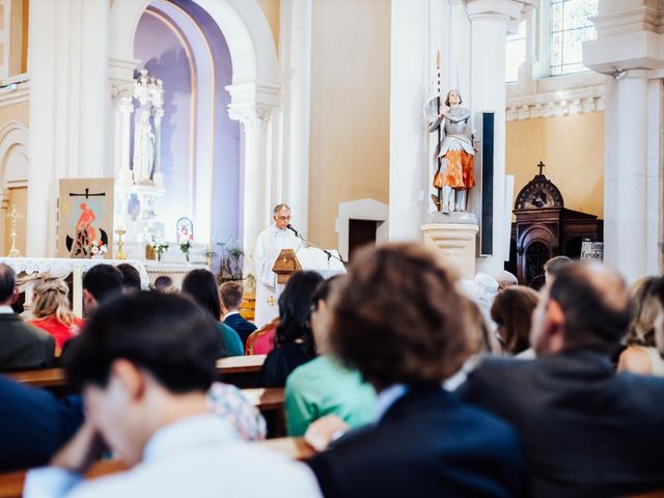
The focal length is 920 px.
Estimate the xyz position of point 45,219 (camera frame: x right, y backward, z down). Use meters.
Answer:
(-3.61, -11.56, -0.37)

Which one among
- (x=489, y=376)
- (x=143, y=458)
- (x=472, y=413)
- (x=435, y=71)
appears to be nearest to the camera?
(x=143, y=458)

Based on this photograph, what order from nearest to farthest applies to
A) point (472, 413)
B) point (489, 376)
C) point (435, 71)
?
point (472, 413), point (489, 376), point (435, 71)

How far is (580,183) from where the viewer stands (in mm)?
16375

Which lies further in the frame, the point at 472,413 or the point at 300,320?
the point at 300,320

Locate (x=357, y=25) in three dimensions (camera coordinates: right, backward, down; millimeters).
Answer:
(413, -14898, -3630)

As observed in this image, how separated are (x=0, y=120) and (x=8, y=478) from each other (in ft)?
39.4

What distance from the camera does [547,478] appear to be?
210 cm

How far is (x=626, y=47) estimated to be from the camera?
9.61m

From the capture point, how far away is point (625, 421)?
6.90ft

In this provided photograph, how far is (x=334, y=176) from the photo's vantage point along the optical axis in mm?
14484

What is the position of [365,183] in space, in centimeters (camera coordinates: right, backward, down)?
(55, -1491, -107)

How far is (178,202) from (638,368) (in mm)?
12473

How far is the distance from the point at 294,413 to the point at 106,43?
9814 millimetres

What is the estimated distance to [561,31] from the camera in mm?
17297

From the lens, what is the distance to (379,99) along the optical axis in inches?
597

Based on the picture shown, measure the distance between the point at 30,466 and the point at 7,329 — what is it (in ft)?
4.76

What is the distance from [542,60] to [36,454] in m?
16.2

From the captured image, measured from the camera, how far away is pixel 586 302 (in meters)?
2.07

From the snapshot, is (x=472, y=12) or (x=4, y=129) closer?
(x=472, y=12)

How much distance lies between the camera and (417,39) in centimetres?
1066

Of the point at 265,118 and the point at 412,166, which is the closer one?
the point at 412,166

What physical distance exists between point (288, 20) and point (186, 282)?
32.3 feet
